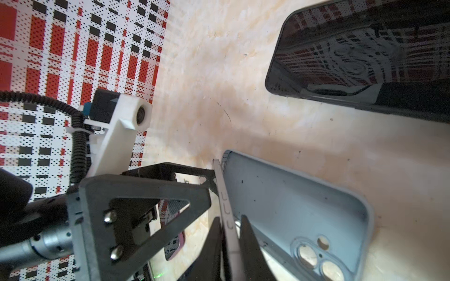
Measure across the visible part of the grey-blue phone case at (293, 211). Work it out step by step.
Physical size ≈ 8.0 cm
Endpoints: (277, 261), (306, 175)
Apparent size = √((306 − 277)² + (261 − 175)²) = 91 px
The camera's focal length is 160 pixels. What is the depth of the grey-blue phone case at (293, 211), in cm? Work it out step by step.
Depth = focal length × physical size ÷ apparent size = 160 × 8.0 ÷ 91 = 14.1 cm
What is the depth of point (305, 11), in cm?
13.9
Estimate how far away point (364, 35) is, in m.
0.106
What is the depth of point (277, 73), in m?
0.157
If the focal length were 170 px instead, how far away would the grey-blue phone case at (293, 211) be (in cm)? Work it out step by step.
Depth = focal length × physical size ÷ apparent size = 170 × 8.0 ÷ 91 = 14.9 cm
